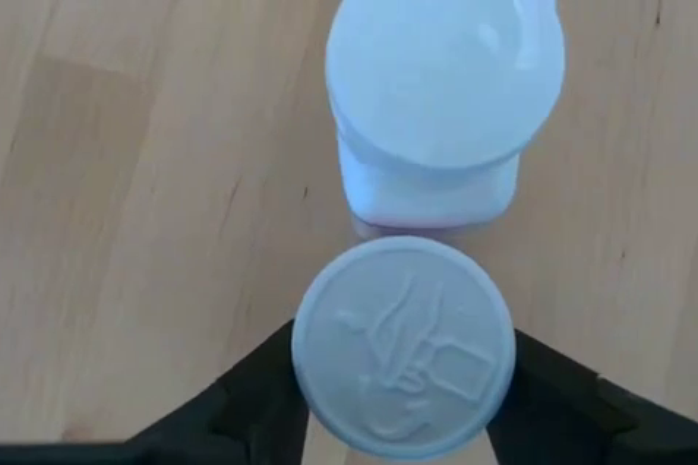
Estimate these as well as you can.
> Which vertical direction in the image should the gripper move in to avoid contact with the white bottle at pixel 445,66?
Down.
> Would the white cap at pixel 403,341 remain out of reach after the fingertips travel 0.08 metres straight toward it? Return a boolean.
False
